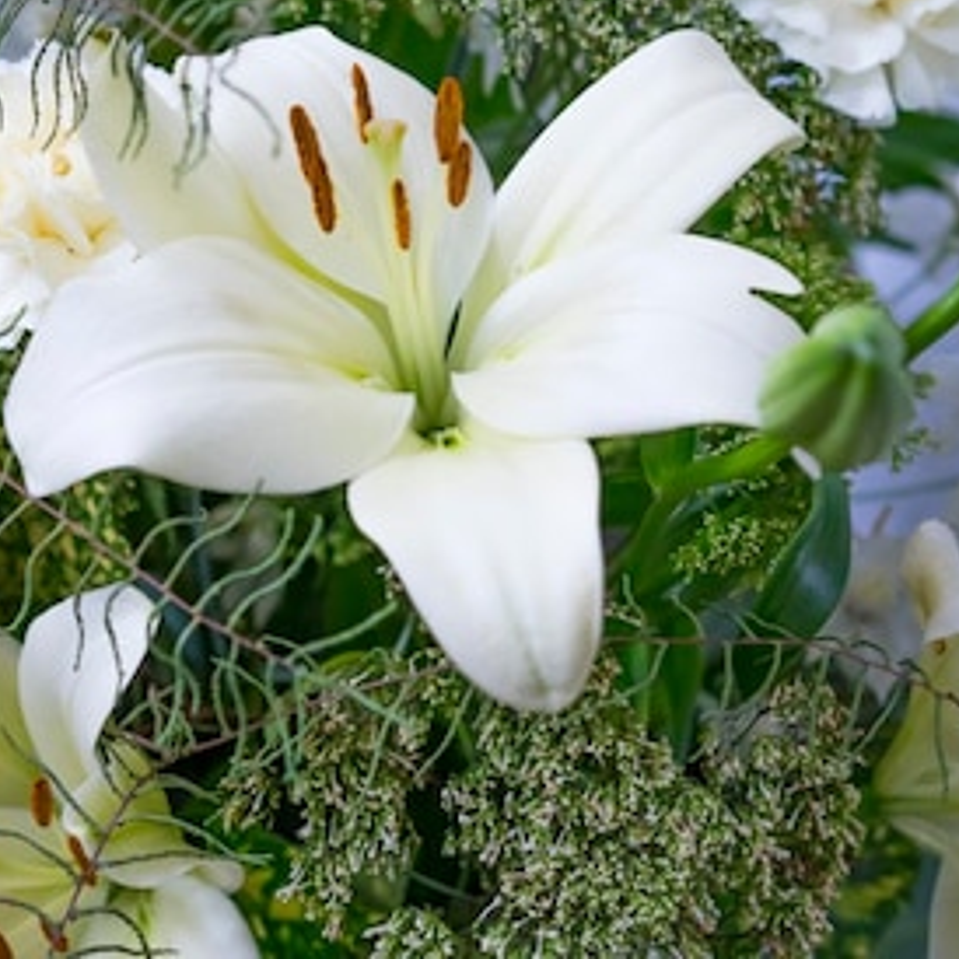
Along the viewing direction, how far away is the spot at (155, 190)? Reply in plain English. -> 78.8 cm or so.
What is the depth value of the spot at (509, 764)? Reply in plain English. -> Around 78.3 cm.
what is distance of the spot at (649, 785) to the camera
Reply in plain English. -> Depth: 78.2 cm.
